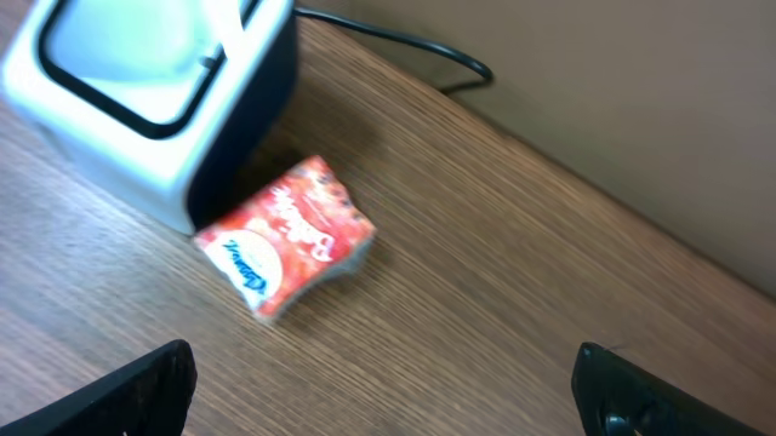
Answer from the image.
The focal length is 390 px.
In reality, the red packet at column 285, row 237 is 0.064 m wide.
